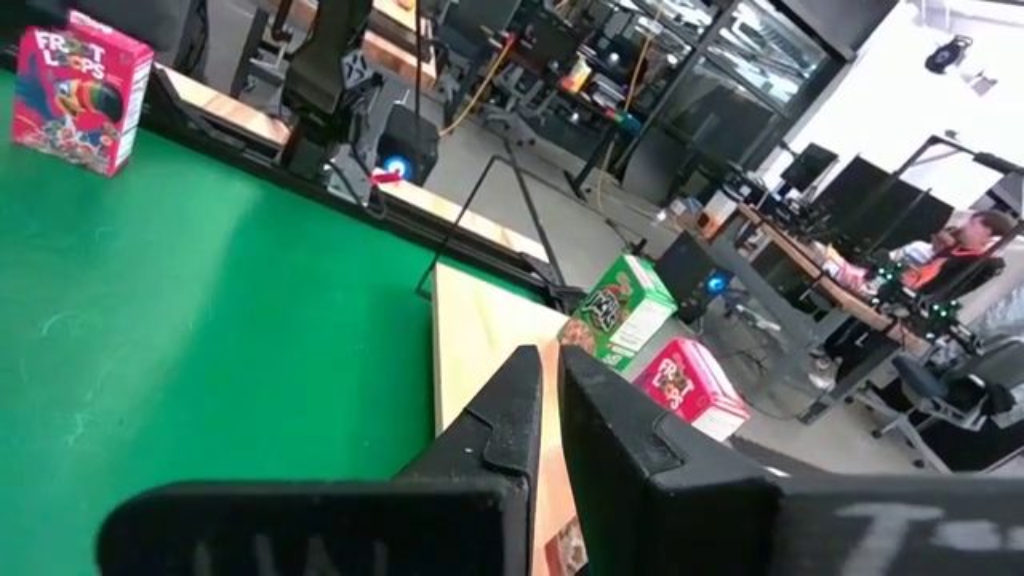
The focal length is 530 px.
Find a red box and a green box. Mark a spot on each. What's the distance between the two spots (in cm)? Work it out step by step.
Red box: pixel (684, 381), depth ≈ 40.4 cm
Green box: pixel (628, 306), depth ≈ 49.3 cm
Gap across the image ≈ 5.9 cm
Depth gap = 49.3 - 40.4 = 8.9 cm
Distance = sqrt(gap across the image^2 + depth gap^2) = sqrt(5.9^2 + 8.9^2) = 10.7 cm
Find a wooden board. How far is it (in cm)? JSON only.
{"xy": [488, 320], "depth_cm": 53.6}
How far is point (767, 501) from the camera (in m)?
0.036
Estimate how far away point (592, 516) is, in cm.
8.0
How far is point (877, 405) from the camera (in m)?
3.716
